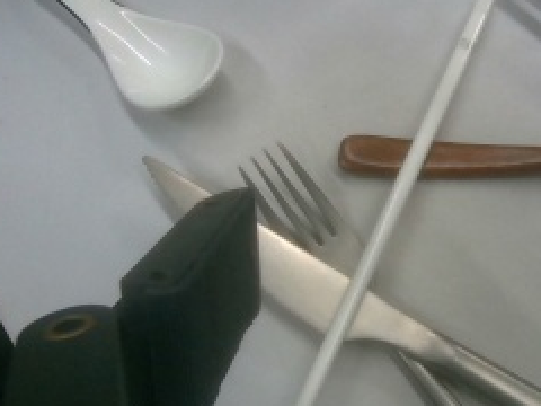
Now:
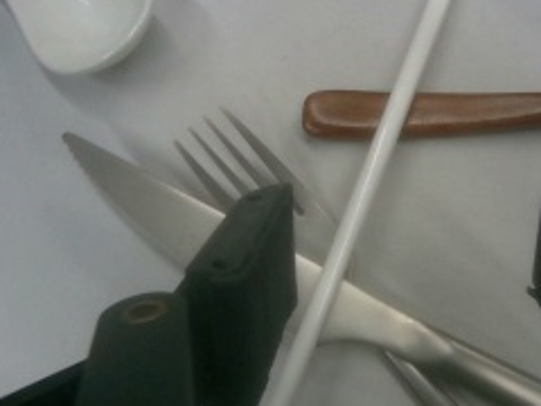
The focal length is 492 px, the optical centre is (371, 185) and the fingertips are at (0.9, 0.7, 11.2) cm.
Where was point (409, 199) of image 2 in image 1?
[424, 229]
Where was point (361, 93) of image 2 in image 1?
[388, 139]
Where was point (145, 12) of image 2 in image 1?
[217, 63]
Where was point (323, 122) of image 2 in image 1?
[355, 161]
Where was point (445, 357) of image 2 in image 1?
[449, 359]
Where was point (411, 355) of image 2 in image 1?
[421, 356]
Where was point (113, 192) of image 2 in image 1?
[179, 208]
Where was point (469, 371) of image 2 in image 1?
[468, 371]
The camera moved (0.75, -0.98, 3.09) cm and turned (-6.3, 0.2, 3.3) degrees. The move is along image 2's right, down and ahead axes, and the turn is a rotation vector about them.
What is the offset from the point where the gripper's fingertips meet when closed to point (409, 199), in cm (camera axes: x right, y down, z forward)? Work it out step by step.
In image 1: (424, 229)
Lens distortion: small
Without the rotation = (424, 229) rotated by (6.3, -0.2, -3.3) degrees = (423, 172)
Parallax in y = 172 − 199 = -27 px
Pixels from centre = 172 − 185 = -13 px
Depth = (focal length × move down − pixels from centre × move ahead) ÷ parallax = (492 × (-0.98) − (-13) × 3.09) ÷ (-27) = (-482.16 − (-40.17)) ÷ (-27) = -441.99 ÷ (-27) = 16.4 cm
Right of the camera = (x − centre x) × depth ÷ focal length = (409 − 371) × 16.4 ÷ 492 = 1.3 cm
Down from the camera = (y − centre y) × depth ÷ focal length = (199 − 185) × 16.4 ÷ 492 = 0.5 cm
From the fingertips = (right, down, depth) − fingertips = (1.3, 0.5, 16.4) − (0.9, 0.7, 11.2) = (0.4, -0.2, 5.2) cm
Between the fingers? no
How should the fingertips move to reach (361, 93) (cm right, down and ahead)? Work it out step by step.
In image 1: (388, 139)
Lens distortion: small
Without the rotation = (388, 139) rotated by (6.3, -0.2, -3.3) degrees = (382, 83)
Parallax in x = 382 − 361 = 21 px
Pixels from centre = 382 − 371 = 11 px
Depth = (focal length × move right − pixels from centre × move ahead) ÷ parallax = (492 × 0.75 − 11 × 3.09) ÷ 21 = (369 − 33.99) ÷ 21 = 335.01 ÷ 21 = 16.0 cm
Right of the camera = (x − centre x) × depth ÷ focal length = (361 − 371) × 16.0 ÷ 492 = -0.3 cm
Down from the camera = (y − centre y) × depth ÷ focal length = (93 − 185) × 16.0 ÷ 492 = -3.0 cm
From the fingertips = (right, down, depth) − fingertips = (-0.3, -3.0, 16.0) − (0.9, 0.7, 11.2) = (-1.2, -3.7, 4.8) cm
Between the fingers? no
